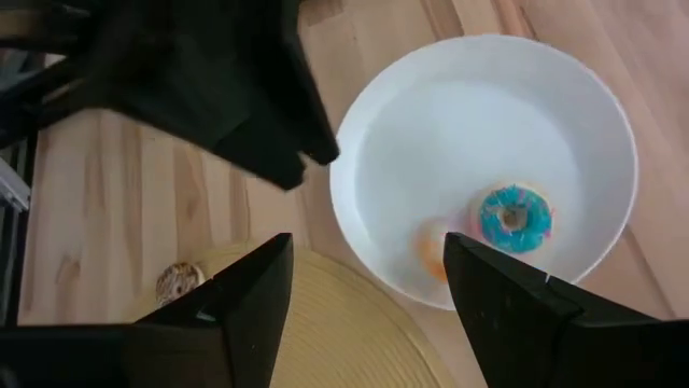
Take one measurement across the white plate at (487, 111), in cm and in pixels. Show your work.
Real size ≈ 19.6 cm
Edge pixels: (333, 200), (632, 134)
Apparent size = sqrt((632 - 333)^2 + (200 - 134)^2) = 306 px
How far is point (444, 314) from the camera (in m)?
0.241
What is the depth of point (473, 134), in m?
0.261
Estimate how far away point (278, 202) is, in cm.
31.1
